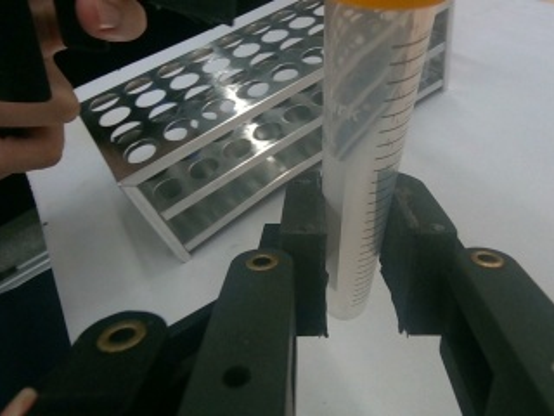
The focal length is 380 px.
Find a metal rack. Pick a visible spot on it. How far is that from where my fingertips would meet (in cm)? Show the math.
Where the fingertips would meet: at (354, 229), depth ≈ 11.2 cm
Metal rack: at (205, 129), depth ≈ 19.8 cm
Ahead = object depth - fingertip depth = 19.8 - 11.2 = 8.6 cm
Right of the fingertips ≈ -7.2 cm
Down from the fingertips ≈ -4.8 cm
Straight-line distance = sqrt(ahead^2 + right^2 + down^2) = sqrt(8.6^2 + (-7.2)^2 + (-4.8)^2) = 12.2 cm
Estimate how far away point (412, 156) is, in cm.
26.3
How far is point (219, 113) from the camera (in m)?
0.206
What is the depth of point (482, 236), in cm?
21.2
